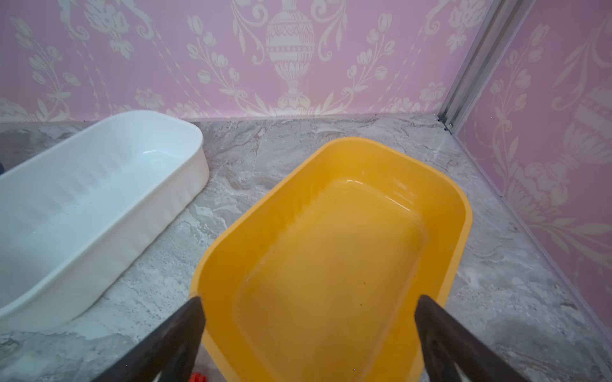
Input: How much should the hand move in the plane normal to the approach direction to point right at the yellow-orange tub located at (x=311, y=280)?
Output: Right by 0.5 centimetres; down by 8.9 centimetres.
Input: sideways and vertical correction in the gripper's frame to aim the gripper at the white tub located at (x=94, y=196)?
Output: Left by 28.6 centimetres; down by 5.5 centimetres.
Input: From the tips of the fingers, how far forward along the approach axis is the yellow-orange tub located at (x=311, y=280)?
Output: 9.2 centimetres.
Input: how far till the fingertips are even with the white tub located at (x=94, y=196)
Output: 19.5 centimetres.
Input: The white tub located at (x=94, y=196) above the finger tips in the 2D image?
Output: Yes.
